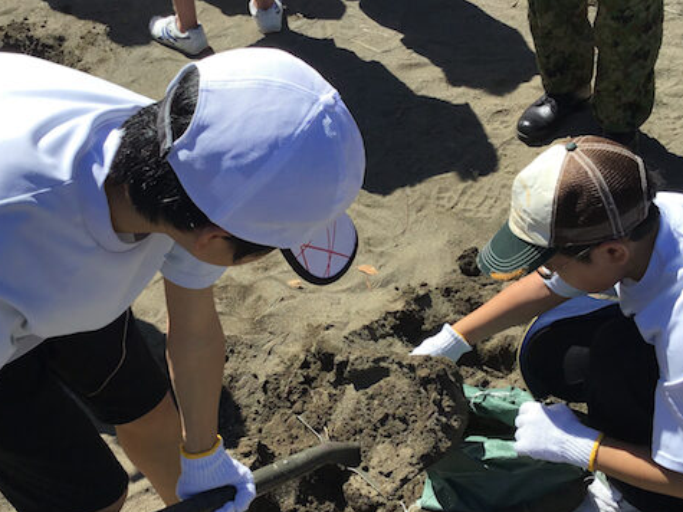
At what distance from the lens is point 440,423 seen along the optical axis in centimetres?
232

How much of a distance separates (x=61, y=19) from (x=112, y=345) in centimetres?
328

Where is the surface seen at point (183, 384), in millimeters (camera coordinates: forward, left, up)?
(1968, 347, -282)

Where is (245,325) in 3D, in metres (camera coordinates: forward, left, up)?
(3.01, 0.32, -0.23)

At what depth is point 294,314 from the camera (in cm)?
302

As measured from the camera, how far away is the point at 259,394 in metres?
2.73

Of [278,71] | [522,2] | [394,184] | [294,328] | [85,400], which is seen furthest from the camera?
[522,2]

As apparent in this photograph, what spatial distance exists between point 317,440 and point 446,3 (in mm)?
2761

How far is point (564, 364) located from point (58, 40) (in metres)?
3.16

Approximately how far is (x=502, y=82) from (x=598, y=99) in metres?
0.65

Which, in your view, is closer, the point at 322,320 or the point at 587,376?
the point at 587,376

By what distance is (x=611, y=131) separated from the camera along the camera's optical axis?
3.49m

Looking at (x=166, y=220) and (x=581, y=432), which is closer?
(x=166, y=220)

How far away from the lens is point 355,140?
1342mm

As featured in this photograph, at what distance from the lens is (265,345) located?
2904 mm

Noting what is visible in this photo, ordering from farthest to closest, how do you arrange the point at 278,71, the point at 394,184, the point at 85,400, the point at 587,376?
1. the point at 394,184
2. the point at 587,376
3. the point at 85,400
4. the point at 278,71

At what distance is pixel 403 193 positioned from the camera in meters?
3.49

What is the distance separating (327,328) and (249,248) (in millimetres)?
1565

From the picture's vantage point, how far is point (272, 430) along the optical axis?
2630 millimetres

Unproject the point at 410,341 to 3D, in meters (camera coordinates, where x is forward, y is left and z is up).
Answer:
(2.90, -0.22, -0.27)

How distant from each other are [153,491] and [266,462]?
33cm

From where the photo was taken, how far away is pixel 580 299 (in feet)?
8.20

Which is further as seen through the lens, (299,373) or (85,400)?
(299,373)
